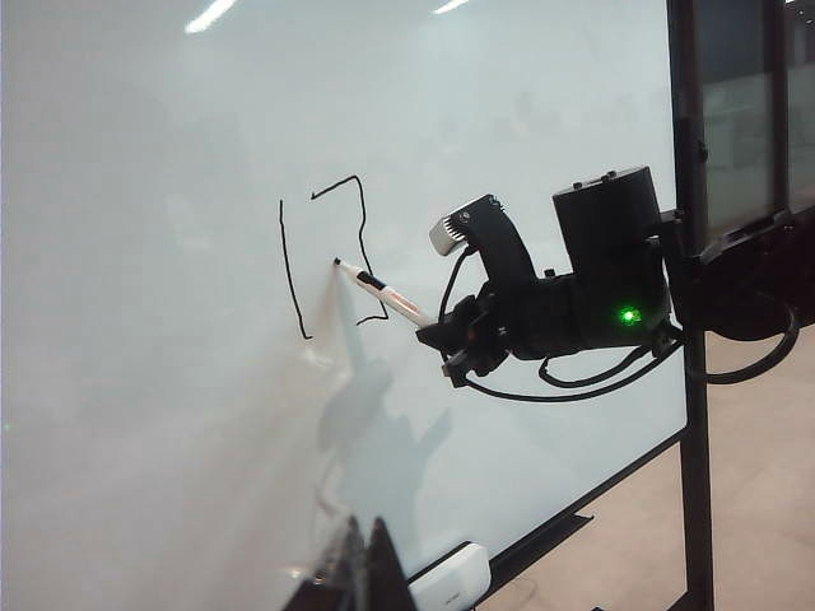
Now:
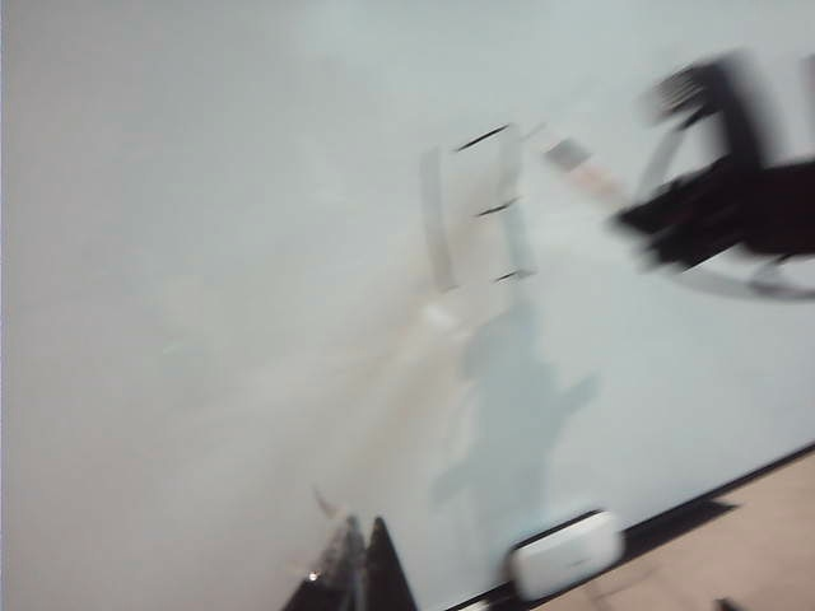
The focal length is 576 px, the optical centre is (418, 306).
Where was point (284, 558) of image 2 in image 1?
out of view
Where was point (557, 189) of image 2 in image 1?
[405, 235]
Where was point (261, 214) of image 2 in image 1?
[94, 274]
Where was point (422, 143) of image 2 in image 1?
[268, 195]
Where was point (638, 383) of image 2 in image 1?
[496, 412]
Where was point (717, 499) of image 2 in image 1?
[576, 512]
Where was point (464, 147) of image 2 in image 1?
[312, 197]
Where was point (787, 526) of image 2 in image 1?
[646, 528]
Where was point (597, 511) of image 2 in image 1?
[469, 541]
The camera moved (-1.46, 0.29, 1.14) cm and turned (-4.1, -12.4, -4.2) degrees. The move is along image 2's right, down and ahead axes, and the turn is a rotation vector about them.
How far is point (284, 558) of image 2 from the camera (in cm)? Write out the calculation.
Same point in image 1: out of view, so can't triangulate
Depth by eye ≈ 53.6 cm
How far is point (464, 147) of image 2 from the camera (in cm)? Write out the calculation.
Same point in image 1: (312, 197)
Lens distortion: small
Corrected for the turn = (312, 197) rotated by (4.1, 12.4, 4.2) degrees = (447, 153)
Disparity in x = 447 - 464 = -17 px
Pixels from centre = 447 - 418 = 29 px
Depth = (focal length * move right - pixels from centre * move ahead) / disparity = (576 * (-1.46) - 29 * 1.14) / (-17) = (-840.96 - 33.06) / (-17) = -874.02 / (-17) = 51.4 cm
